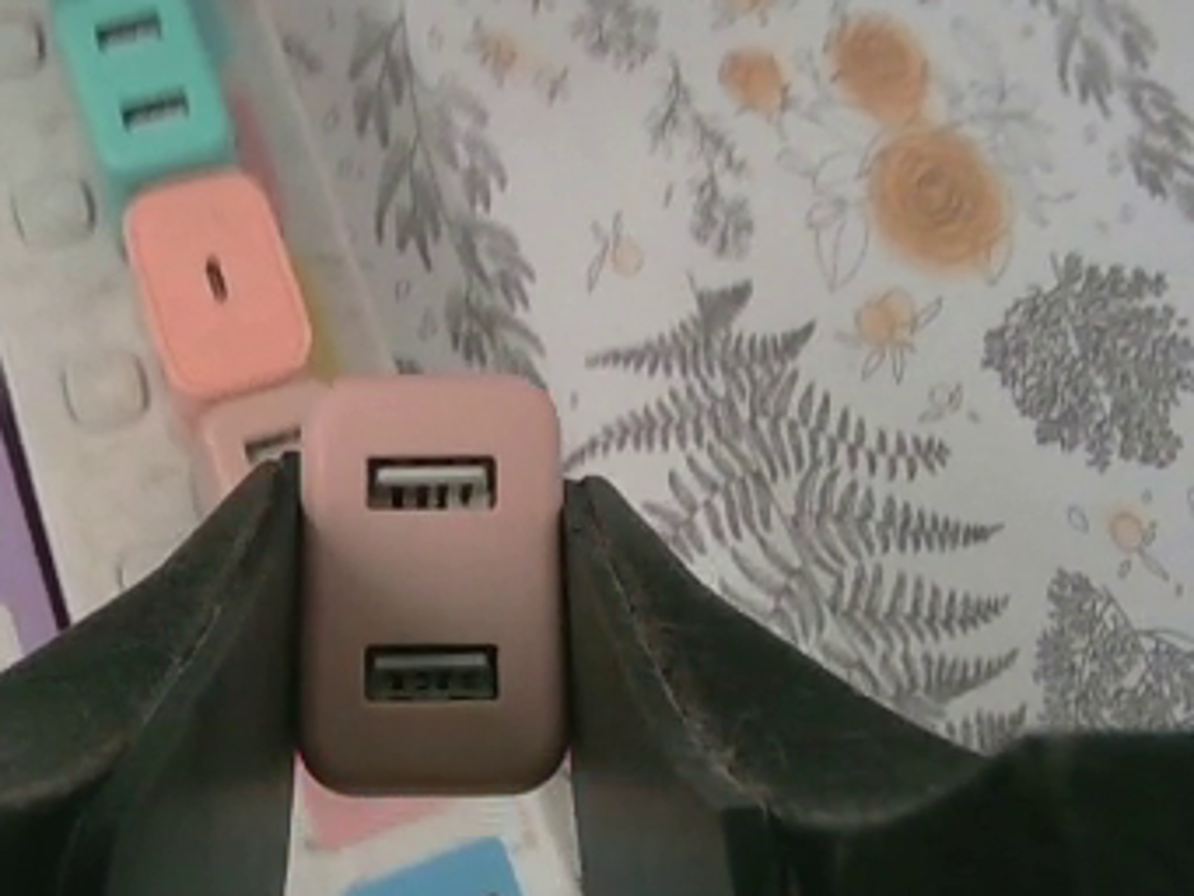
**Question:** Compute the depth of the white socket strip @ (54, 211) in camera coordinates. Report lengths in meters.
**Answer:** 0.293

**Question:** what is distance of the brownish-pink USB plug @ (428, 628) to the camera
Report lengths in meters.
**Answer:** 0.126

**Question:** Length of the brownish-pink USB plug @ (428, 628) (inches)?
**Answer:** 1.5

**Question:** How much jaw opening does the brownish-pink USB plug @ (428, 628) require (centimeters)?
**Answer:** 2.0

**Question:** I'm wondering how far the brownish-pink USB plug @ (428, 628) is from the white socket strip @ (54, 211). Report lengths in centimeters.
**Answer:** 19.4

